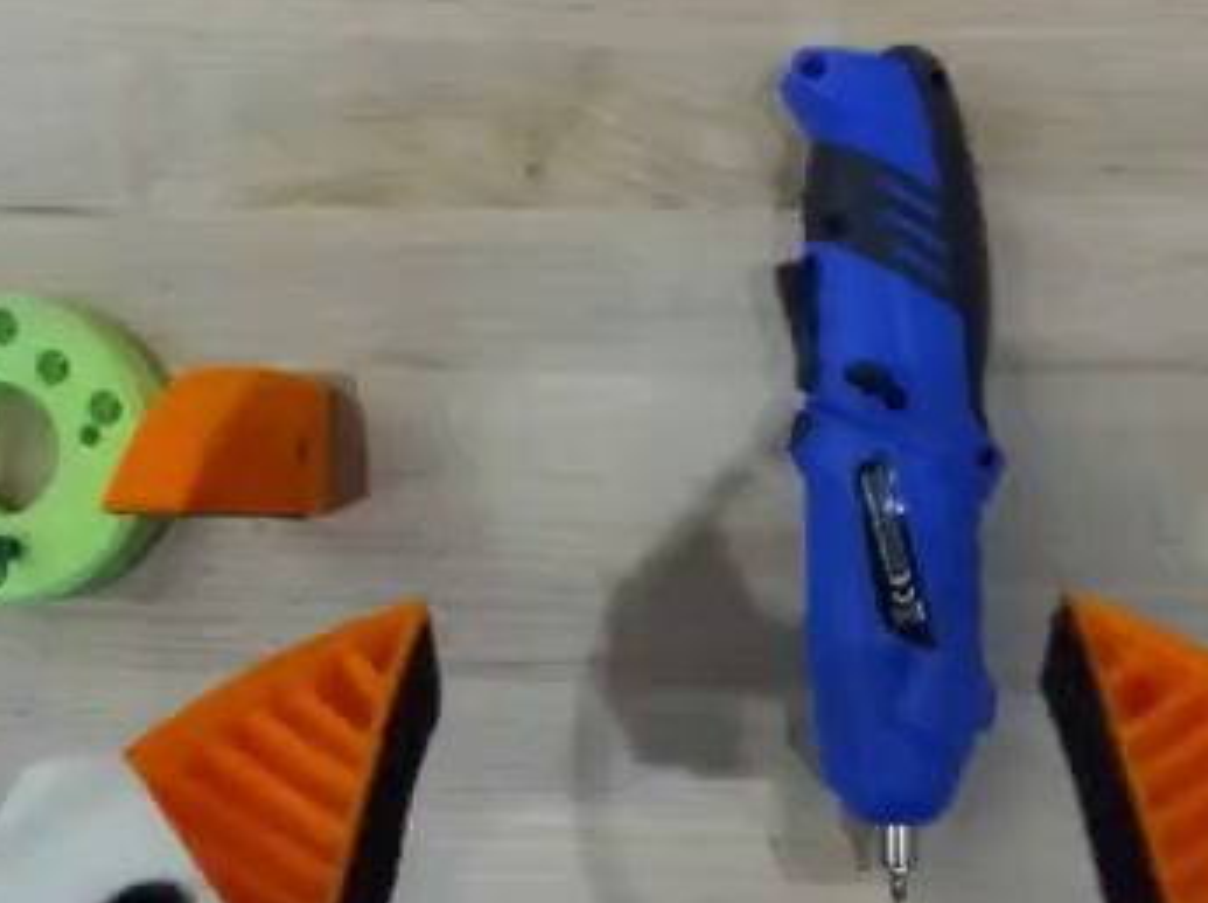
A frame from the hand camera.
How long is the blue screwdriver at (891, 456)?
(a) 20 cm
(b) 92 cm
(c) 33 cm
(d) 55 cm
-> a
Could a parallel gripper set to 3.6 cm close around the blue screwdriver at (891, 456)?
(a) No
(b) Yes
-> a
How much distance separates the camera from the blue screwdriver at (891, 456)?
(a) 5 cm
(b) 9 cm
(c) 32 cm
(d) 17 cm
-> c
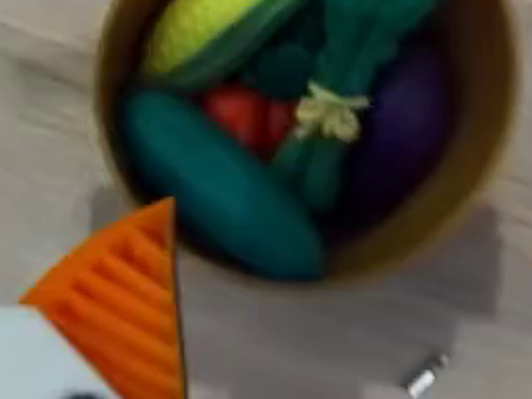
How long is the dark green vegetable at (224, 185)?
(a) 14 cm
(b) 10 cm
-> b
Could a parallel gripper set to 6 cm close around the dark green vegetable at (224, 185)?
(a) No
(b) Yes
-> b
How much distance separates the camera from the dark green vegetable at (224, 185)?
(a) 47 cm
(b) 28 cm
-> b
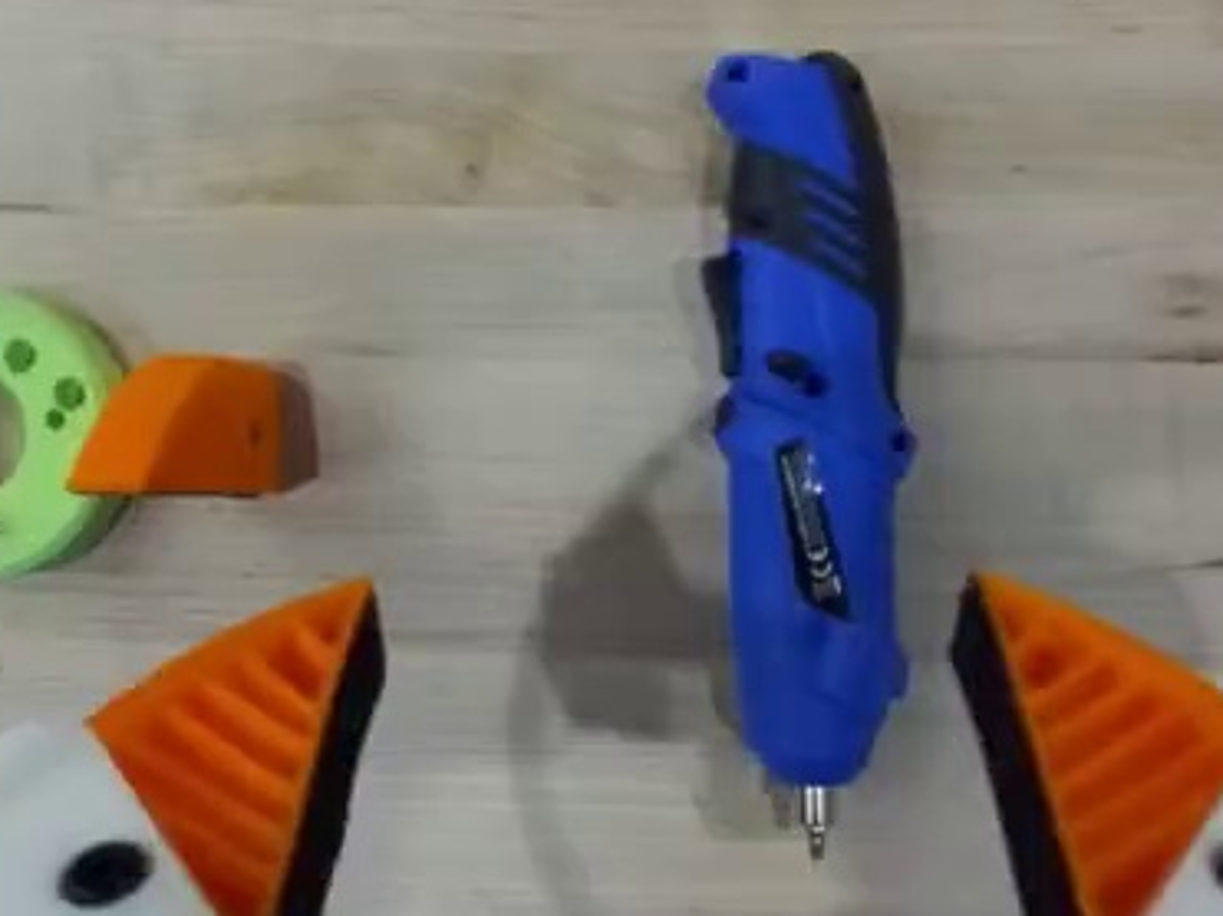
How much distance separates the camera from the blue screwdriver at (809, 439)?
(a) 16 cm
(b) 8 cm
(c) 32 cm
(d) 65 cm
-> c
